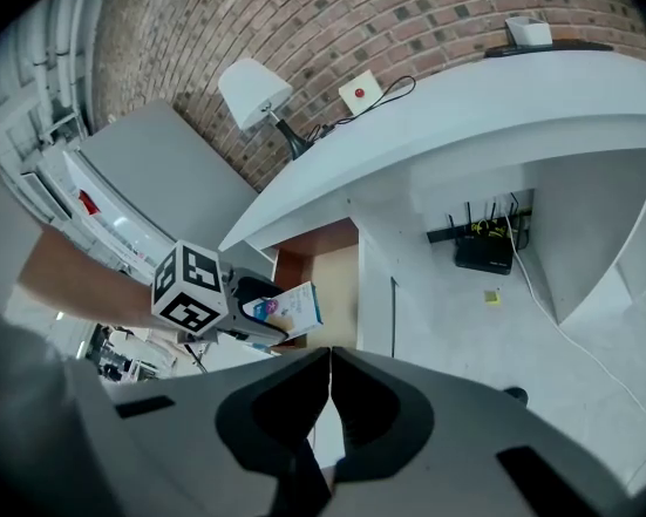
Q1. What's the length of the vector from point (199, 328) to point (237, 169) in inches? Leave out the unit.
A1. 41.9

Q2. Which is the more faraway one, point (259, 163) or point (199, 328)?
A2. point (259, 163)

Q3. How much further away from here is point (237, 169) than point (491, 342) in inches? Leave out the unit.
A3. 19.1

Q4. What's the camera's distance to point (251, 301) in inches? Leave out the unit.
A4. 13.0

Q5. Distance of point (259, 163) relative to point (236, 142) in inches? Leave out the unit.
A5. 6.7

Q6. Using depth, how far is point (491, 342) from point (251, 301) in inches? Leave out the unit.
A6. 31.9

Q7. From this vantage point, how far off is point (236, 142) in inches? Leave out the unit.
A7. 31.5

Q8. Checking: how far is point (372, 279) from my camera right now in inches? Leave out the unit.
A8. 12.4

